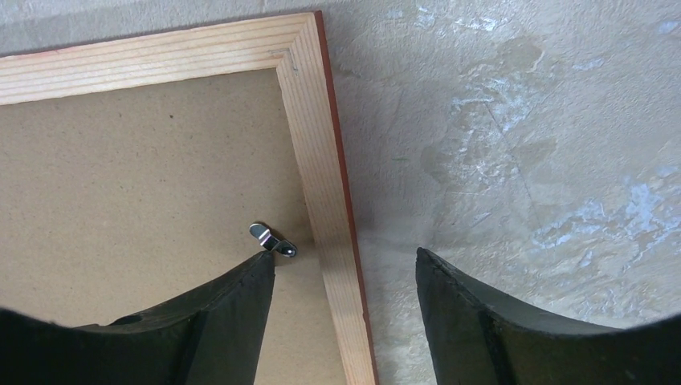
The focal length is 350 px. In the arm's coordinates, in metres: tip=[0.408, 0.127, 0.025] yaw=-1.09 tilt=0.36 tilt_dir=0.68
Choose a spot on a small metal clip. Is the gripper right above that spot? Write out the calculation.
Small metal clip: pixel (282, 246)
Spot straight below the gripper: (342, 258)
Offset right in the image ≈ -0.027 m
Offset up in the image ≈ 0.000 m
Image right, in the arm's axes = (cos(yaw), sin(yaw)) = (cos(-1.09), sin(-1.09)) = (0.462, -0.887)
Image up, in the arm's axes = (-sin(yaw), cos(yaw)) = (0.887, 0.462)
Move = offset right · image right + offset up · image up = -0.027 · (0.462, -0.887) + 0.000 · (0.887, 0.462) = (-0.012, 0.024) m
Goal = tip + move = (0.408, 0.127) + (-0.012, 0.024) = (0.396, 0.151) m
Distance to move = √((-0.012)² + 0.024²) = 0.027 m
Lined up (within 0.02 m)? 0.027 ≥ 0.02, so no
